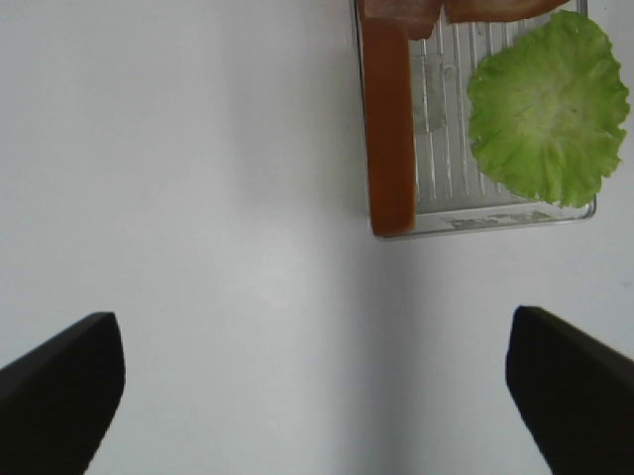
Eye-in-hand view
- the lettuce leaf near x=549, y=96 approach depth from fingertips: 21.6 centimetres
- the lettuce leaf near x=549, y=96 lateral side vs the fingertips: Right
